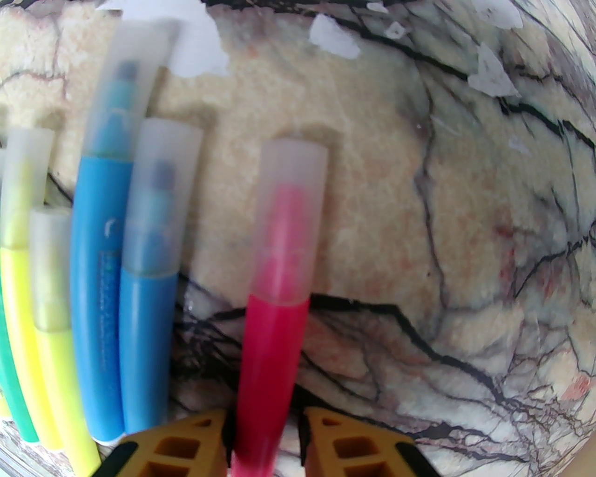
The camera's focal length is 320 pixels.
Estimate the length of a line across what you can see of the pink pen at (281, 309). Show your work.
Physical size ≈ 1.5 cm
Endpoints: (247, 306), (307, 312)
Size in the image = √((307 − 247)² + (312 − 306)²) = 60 px
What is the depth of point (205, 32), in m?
0.068
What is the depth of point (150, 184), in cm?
6.7
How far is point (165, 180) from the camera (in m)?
0.067
